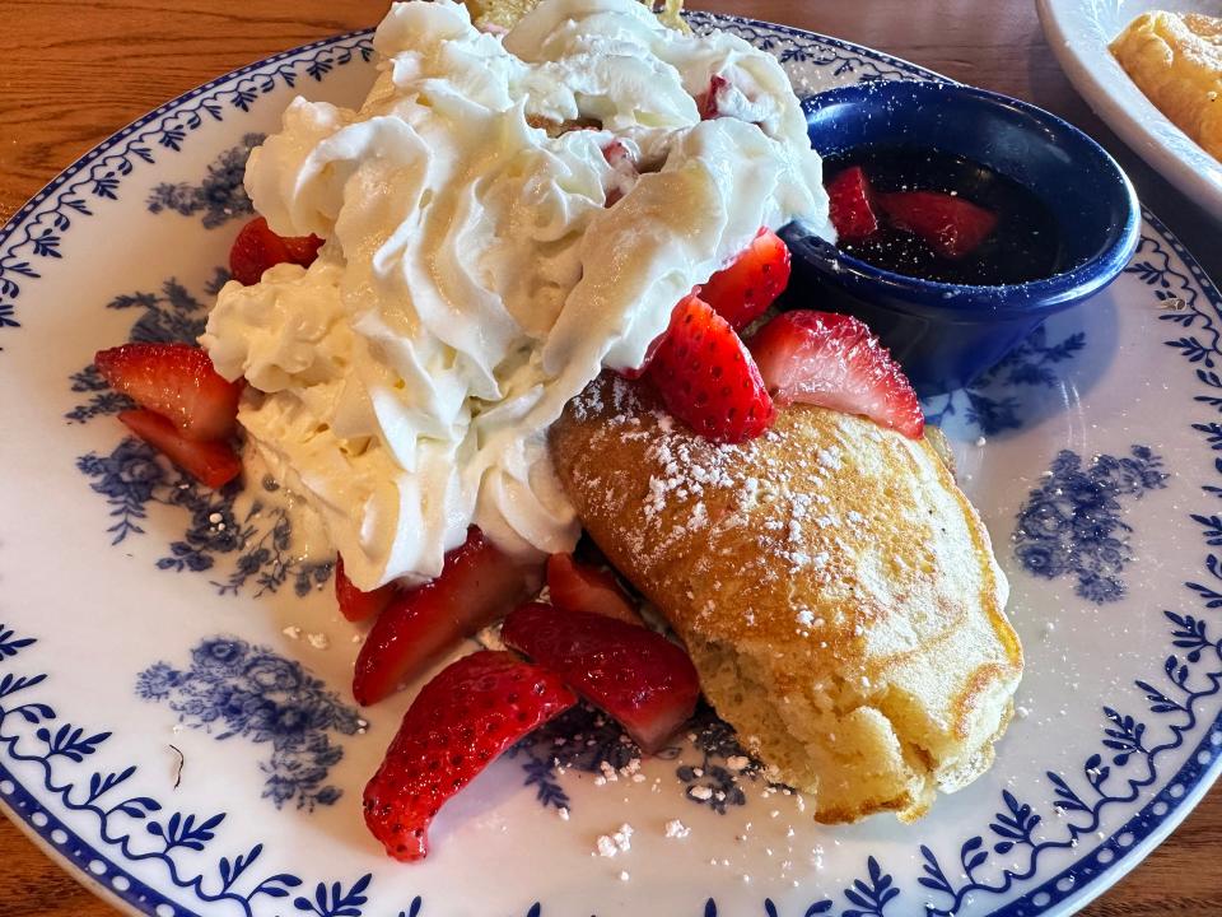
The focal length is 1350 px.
Depth-wise, the pancake at (810, 589) or the blue ramekin: which comes first? Answer: the pancake
Depth-wise, point (1101, 442) or the red strawberry at (456, 741): which comes first? Answer: the red strawberry at (456, 741)
Depth-wise, point (367, 404) or point (873, 172): which comes first? Answer: point (367, 404)
does point (1105, 192) exceed 0.6 metres in distance from the camera
(Y/N) Answer: N
Between the blue ramekin at (992, 142) and the red strawberry at (456, 741), how far is it? In m, please. Answer: roughly 0.187 metres
Kindly provide the distance between point (1105, 192) and the pancake at (810, 589). In m, please. Answer: roughly 0.123 metres
Let me check the distance from point (367, 404) to point (873, 172). In m, please. Answer: roughly 0.135 metres
